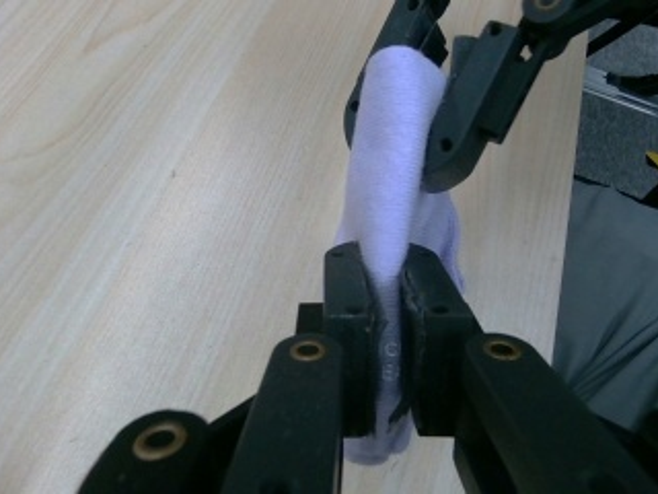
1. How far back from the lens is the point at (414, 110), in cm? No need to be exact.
9 cm
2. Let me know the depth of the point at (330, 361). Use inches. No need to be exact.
3 in
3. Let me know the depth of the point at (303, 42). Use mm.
251 mm
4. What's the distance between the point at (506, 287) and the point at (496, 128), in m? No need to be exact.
0.12 m
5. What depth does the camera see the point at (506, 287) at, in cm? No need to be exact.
21 cm
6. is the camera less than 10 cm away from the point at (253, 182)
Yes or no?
no
